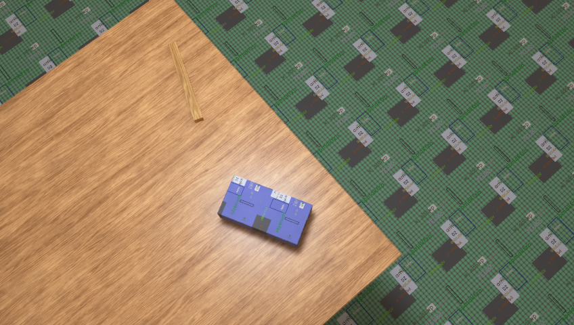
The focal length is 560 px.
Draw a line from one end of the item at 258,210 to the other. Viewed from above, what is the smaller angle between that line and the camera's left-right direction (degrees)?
22
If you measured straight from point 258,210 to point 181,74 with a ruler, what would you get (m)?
0.372
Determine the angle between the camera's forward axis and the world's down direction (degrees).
16
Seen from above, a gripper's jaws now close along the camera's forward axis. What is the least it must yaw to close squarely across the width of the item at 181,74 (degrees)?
69
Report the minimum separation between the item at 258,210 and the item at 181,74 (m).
0.162
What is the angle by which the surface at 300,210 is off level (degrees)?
0
